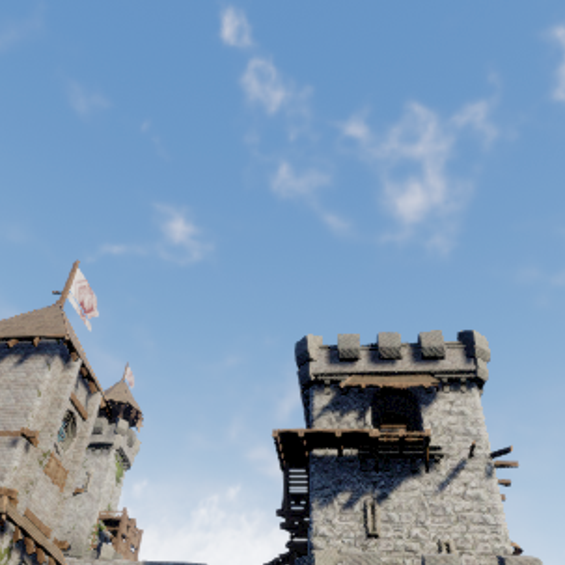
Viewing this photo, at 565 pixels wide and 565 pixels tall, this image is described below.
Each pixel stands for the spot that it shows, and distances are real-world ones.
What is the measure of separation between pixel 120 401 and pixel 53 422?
4711 cm

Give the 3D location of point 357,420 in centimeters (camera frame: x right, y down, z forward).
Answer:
(427, 823, 3522)

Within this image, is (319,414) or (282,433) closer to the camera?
(282,433)

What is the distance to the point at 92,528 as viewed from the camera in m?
63.5

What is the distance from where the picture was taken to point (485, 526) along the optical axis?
30485 millimetres

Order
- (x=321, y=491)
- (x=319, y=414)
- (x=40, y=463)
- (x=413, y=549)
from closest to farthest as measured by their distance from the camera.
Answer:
(x=40, y=463) → (x=413, y=549) → (x=321, y=491) → (x=319, y=414)

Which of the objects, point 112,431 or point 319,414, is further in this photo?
point 112,431

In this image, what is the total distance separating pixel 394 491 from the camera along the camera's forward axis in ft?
105

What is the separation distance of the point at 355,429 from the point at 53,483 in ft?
51.4

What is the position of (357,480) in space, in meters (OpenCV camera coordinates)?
(3.97, 10.89, 32.74)

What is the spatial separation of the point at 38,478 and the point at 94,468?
4506 centimetres

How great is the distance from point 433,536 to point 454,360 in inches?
417

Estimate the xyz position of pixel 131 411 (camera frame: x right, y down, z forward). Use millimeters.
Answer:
(-20150, 17358, 77971)

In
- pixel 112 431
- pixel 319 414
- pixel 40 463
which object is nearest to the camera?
pixel 40 463

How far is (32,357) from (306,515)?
1721 cm

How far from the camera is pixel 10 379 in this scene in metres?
28.9

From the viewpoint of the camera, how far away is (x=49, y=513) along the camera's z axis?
28.1 metres

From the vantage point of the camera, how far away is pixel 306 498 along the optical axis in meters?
34.3

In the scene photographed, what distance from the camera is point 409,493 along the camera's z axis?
105 ft

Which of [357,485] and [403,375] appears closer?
[357,485]

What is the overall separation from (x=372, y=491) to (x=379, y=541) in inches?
103

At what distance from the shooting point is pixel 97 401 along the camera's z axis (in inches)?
1298

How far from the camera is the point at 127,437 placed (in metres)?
72.8
